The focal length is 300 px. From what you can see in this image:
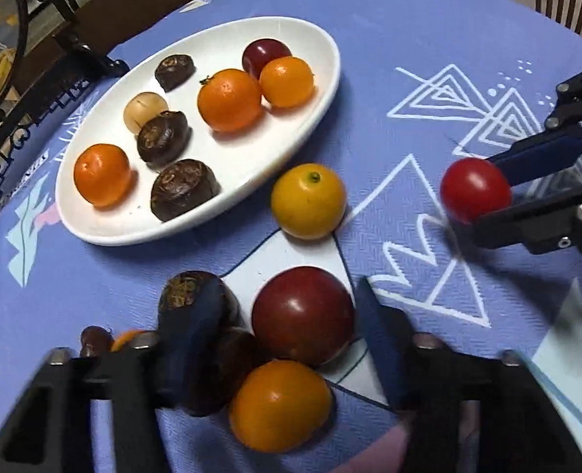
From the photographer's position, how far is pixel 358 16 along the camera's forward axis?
25.0cm

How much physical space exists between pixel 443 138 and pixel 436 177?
1.21 inches

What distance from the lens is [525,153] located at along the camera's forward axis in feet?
0.308

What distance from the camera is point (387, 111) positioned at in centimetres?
18.0

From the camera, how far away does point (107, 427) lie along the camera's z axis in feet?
0.421

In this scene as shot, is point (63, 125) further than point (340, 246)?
Yes

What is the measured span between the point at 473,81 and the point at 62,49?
55.9 cm

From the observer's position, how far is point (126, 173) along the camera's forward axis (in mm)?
189

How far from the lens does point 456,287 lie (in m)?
0.121

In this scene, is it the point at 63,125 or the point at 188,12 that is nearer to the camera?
the point at 63,125

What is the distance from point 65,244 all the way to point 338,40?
0.312 m

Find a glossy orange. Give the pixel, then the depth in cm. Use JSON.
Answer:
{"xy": [281, 404], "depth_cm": 9.3}

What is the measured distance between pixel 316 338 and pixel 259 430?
40 mm

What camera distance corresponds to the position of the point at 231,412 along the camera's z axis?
0.098 metres

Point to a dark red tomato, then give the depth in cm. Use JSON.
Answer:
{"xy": [303, 315], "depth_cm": 10.5}

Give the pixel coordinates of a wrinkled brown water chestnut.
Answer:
(192, 293)

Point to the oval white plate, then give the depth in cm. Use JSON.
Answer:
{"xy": [324, 48], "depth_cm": 18.6}

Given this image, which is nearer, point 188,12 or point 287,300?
point 287,300

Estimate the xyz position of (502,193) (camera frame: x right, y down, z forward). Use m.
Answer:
(0.084, -0.015, 0.096)

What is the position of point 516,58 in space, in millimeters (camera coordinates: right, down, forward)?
(198, -147, 170)

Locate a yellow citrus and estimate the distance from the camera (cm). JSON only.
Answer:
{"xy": [308, 201], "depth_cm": 12.8}

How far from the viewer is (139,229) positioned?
0.173 metres
